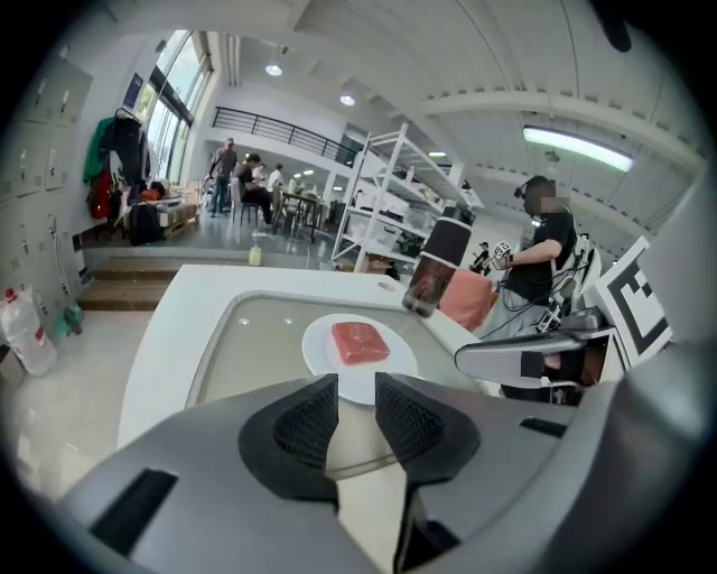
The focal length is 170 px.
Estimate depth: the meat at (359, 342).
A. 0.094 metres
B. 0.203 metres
B
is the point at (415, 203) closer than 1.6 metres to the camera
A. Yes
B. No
B
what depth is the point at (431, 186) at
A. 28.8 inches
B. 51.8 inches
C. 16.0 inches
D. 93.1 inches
D
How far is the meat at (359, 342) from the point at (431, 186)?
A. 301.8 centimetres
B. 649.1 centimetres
A
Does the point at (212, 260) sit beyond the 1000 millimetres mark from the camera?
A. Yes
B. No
A
